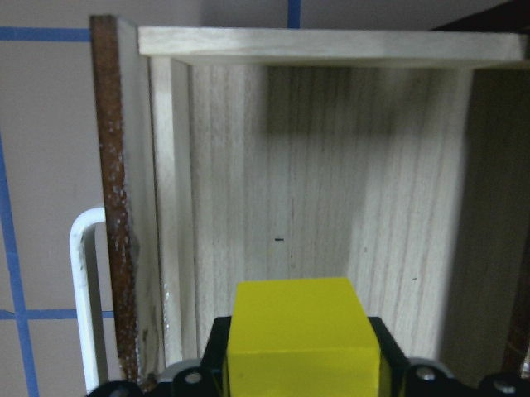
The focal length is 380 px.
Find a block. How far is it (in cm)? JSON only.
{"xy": [303, 343], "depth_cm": 12.8}
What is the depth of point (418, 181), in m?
0.222
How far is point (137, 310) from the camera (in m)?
0.156
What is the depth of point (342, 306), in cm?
14.8
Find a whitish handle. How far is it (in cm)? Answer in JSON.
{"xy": [82, 298], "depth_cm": 19.0}
